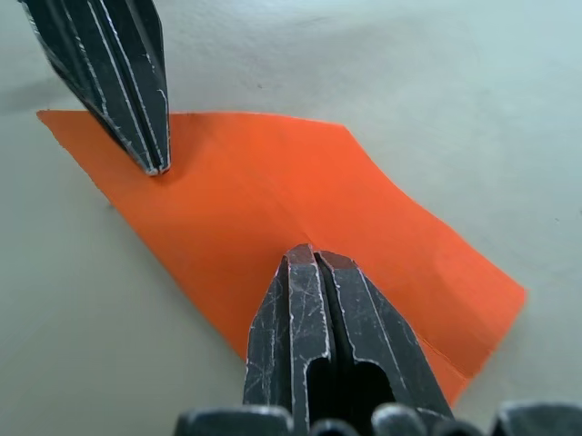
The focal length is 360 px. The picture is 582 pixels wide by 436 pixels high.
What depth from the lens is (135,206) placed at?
10.8 centimetres

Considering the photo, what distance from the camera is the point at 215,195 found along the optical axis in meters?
0.11

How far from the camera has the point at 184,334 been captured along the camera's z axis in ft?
0.32

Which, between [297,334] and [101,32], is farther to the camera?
[101,32]

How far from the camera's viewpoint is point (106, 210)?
11.3 cm

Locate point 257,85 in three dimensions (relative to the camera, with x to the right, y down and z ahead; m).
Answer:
(-0.014, -0.056, 0.152)

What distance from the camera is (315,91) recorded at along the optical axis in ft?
0.51

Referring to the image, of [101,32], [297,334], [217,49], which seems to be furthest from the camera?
[217,49]

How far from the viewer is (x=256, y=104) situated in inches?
5.70

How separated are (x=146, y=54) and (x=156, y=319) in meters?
0.07

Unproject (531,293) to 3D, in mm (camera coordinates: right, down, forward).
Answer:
(77, 25, 112)

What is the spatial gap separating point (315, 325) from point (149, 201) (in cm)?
7.0

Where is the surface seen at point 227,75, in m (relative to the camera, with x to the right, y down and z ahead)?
(-0.028, -0.061, 0.154)

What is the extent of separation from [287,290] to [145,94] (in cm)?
7.0

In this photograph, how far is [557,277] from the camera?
0.384 feet

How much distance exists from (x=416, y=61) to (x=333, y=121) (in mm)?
64

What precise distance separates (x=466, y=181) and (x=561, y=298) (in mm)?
50

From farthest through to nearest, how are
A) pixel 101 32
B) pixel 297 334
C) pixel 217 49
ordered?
pixel 217 49, pixel 101 32, pixel 297 334

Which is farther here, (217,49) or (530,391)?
(217,49)

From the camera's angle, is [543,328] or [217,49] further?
[217,49]

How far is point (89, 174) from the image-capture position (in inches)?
4.31

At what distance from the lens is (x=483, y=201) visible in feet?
0.43

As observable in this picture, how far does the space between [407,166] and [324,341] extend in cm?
9.3
